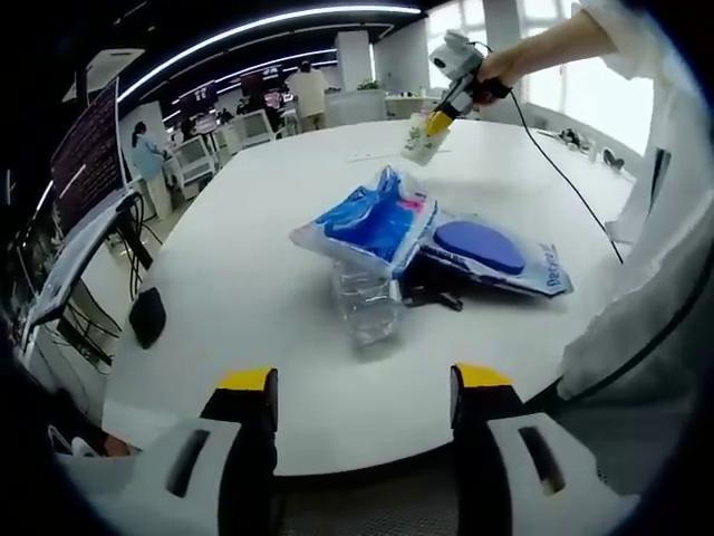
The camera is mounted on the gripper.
Q: Give the depth of the crushed bottle at column 366, row 308 relative to the camera.
A: 18.3 cm.
Q: Give the depth of the point at column 300, row 187 relative to the camera.
A: 45.9 cm.
Q: Give the depth of the point at column 193, row 252 relative to the camera.
A: 33.3 cm.
